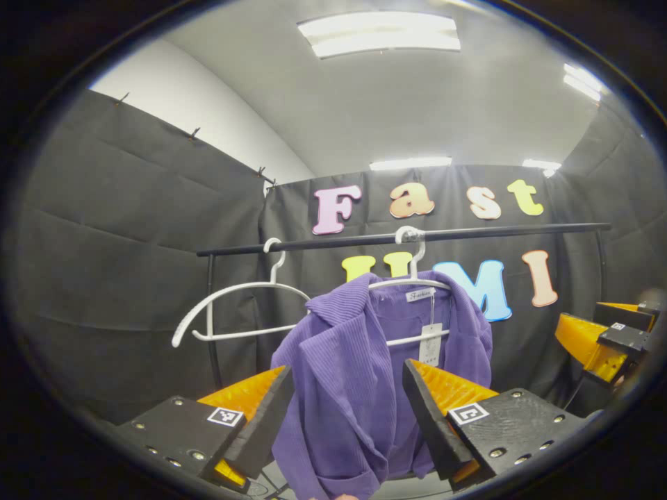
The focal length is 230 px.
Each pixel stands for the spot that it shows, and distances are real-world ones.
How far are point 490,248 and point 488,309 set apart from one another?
288 millimetres

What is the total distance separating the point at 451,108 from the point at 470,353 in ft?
7.731

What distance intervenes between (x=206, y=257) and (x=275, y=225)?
525 mm

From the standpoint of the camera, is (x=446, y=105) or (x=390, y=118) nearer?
(x=446, y=105)

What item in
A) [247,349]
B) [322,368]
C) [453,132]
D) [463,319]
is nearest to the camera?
[322,368]

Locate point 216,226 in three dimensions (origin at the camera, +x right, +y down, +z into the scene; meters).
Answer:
(-0.668, -0.156, 1.137)

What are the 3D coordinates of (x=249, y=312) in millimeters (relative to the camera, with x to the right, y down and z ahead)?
(-467, 391, 1117)

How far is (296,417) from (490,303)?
0.814 meters

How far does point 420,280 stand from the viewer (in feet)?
0.985

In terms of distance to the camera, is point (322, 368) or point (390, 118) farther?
point (390, 118)

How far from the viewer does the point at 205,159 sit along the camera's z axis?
1.104m

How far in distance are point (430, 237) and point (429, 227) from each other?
2.348 ft

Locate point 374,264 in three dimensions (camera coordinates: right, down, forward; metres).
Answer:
(0.193, 0.081, 1.040)

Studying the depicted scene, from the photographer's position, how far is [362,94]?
1.719 meters

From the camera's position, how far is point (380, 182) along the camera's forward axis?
49.66 inches

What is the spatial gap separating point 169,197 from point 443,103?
2.376 meters

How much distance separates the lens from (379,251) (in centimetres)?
105.4

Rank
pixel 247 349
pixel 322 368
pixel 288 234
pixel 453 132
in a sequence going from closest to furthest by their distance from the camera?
1. pixel 322 368
2. pixel 247 349
3. pixel 288 234
4. pixel 453 132

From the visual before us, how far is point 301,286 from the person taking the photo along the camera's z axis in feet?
3.699

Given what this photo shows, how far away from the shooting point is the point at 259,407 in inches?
3.22

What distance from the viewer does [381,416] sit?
219 mm

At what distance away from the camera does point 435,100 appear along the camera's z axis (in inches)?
58.96

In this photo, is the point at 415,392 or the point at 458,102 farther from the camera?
the point at 458,102
